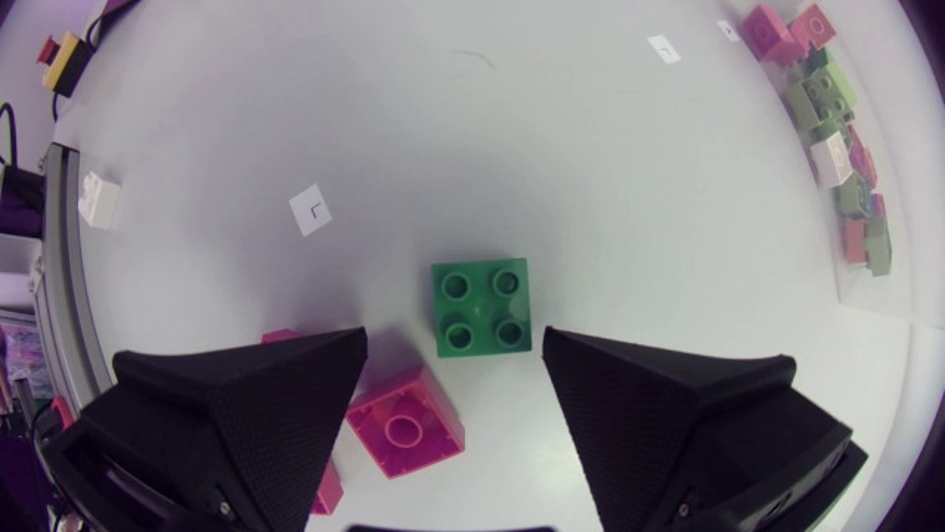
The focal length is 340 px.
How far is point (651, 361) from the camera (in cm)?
5.9
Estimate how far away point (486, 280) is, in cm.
10.8
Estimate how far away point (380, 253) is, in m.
0.129
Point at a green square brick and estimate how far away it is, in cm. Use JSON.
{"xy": [480, 309], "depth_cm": 10.8}
